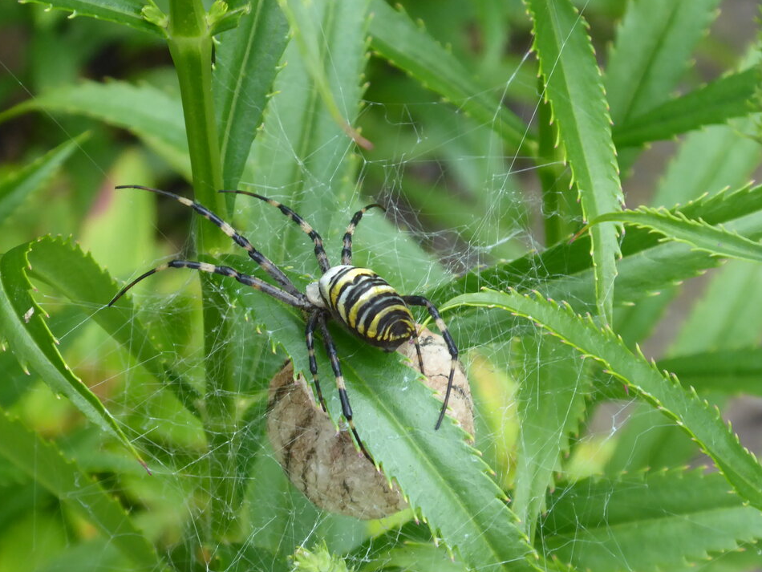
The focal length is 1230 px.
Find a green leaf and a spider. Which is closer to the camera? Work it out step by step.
Green leaf: at (660, 398), depth ≈ 16.7 cm
Spider: at (326, 298), depth ≈ 21.1 cm
Depths: 16.7 < 21.1
Answer: green leaf
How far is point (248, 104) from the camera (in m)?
0.19
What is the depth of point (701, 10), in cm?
22.4
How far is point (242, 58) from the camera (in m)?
0.19
